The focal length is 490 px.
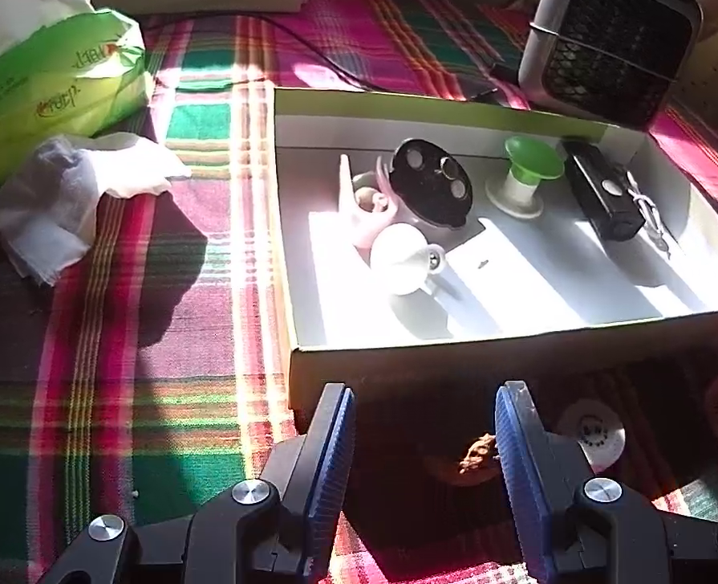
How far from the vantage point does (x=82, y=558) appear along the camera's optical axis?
0.203 feet

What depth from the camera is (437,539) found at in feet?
0.461

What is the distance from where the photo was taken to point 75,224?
0.176m

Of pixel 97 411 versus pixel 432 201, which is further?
pixel 432 201

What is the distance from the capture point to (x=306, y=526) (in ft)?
0.248

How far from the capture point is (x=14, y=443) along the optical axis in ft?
0.436

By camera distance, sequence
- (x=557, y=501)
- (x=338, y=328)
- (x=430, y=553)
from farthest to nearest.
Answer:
(x=338, y=328) > (x=430, y=553) > (x=557, y=501)

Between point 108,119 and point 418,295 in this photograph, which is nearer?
point 418,295

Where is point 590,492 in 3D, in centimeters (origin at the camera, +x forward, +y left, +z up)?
(7.3, -3.8, -3.5)

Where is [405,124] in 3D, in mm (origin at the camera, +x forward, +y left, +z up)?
(246, -23, 87)

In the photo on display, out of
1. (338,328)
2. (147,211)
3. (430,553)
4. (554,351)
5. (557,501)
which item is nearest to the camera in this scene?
(557,501)

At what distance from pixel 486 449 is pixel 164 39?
34.7 cm

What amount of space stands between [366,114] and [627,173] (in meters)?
0.164

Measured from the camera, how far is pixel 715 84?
608mm

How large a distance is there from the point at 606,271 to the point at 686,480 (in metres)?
0.114

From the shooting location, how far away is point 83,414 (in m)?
0.146

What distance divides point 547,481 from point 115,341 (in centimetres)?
15.0

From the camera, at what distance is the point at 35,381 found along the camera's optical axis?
14.8 centimetres

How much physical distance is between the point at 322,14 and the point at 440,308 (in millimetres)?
323

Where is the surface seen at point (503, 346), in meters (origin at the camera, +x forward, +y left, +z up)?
(0.149, -0.045, -0.017)

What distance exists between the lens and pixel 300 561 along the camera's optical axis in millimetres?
70

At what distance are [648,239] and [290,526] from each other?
0.264 meters

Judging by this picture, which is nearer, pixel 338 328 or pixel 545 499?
pixel 545 499
